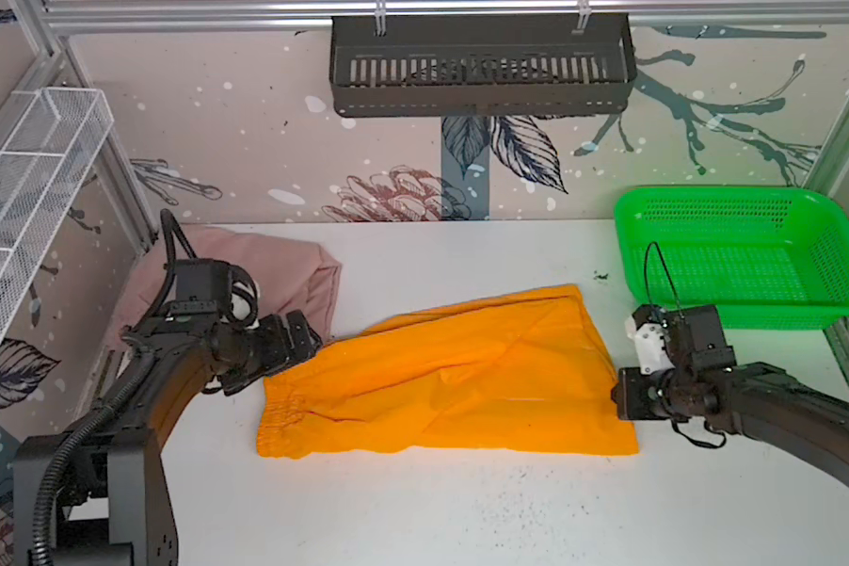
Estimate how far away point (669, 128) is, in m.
1.126
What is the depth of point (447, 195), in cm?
122.4
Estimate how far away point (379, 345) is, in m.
1.004
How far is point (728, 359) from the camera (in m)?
0.759
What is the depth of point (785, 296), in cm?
112.5
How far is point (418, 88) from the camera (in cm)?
106.2
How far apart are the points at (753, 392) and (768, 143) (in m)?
0.654
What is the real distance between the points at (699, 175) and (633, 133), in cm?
15.9
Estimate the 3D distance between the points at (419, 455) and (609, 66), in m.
0.594
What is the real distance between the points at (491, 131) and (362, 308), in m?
0.361
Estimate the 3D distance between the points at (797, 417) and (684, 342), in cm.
19.2
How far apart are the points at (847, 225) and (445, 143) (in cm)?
66.4
